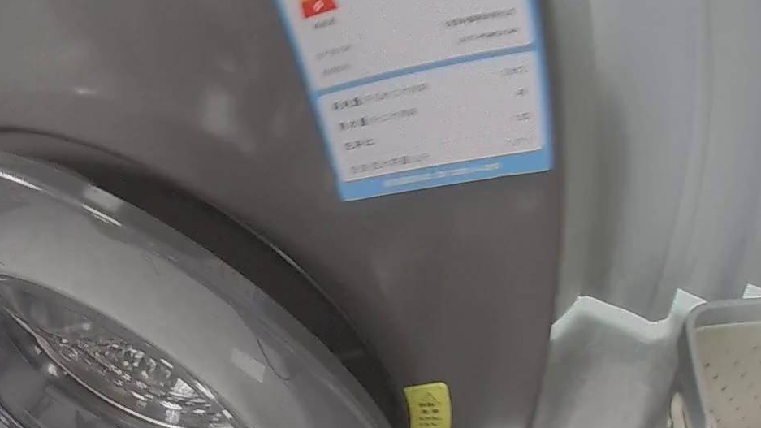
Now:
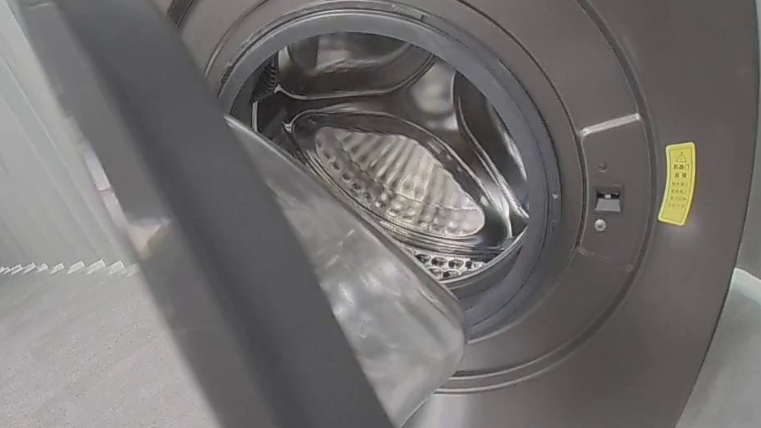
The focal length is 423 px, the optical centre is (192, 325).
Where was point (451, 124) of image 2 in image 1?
hidden
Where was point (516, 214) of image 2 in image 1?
hidden
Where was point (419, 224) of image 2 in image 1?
hidden
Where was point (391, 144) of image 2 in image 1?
hidden
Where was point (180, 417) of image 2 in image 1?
out of view
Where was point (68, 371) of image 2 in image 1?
out of view
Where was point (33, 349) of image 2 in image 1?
out of view
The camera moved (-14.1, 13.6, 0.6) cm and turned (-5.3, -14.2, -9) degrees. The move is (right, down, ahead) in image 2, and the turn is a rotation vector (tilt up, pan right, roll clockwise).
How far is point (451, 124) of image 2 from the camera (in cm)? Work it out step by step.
Match in image 1: hidden, so can't triangulate
Estimated depth ≈ 47.9 cm
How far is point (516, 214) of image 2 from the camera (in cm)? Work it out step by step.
Match in image 1: hidden, so can't triangulate
Estimated depth ≈ 49.2 cm
